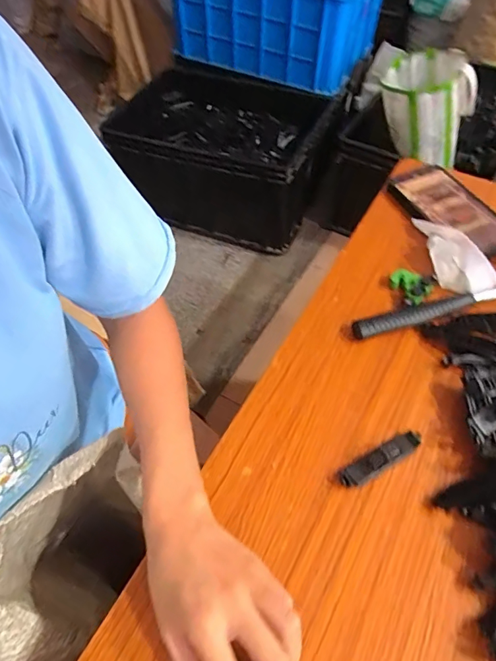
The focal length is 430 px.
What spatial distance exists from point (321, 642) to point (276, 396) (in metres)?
0.189

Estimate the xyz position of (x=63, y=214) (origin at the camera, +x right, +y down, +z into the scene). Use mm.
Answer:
(-115, -72, 270)

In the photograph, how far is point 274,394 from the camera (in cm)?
40.9

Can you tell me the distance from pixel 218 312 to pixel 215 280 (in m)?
0.100

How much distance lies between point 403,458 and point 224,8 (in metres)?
1.531

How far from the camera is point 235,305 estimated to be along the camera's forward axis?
1357mm

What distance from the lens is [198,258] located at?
1471 millimetres

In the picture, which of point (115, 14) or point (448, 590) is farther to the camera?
point (115, 14)

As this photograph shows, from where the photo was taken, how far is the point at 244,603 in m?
0.266

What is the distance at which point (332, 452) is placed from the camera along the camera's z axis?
1.226 ft

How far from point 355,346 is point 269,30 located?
1326 mm

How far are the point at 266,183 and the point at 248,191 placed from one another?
0.073 m

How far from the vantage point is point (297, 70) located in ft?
4.613

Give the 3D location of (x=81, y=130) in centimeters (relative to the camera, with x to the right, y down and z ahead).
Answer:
(-10.3, -12.4, 26.9)

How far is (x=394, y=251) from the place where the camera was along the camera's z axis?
51.3 cm

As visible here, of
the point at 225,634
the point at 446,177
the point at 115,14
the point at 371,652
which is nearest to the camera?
the point at 225,634

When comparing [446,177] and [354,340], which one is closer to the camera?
[354,340]

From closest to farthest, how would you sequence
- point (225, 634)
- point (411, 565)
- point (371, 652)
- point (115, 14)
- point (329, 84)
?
1. point (225, 634)
2. point (371, 652)
3. point (411, 565)
4. point (329, 84)
5. point (115, 14)

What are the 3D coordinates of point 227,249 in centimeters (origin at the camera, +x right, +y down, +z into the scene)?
(-6.9, -27.9, 148.7)

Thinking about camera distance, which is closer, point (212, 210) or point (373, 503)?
point (373, 503)

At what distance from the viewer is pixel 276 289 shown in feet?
4.256

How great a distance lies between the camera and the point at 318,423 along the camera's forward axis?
39.1cm

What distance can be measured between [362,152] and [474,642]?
1.178m
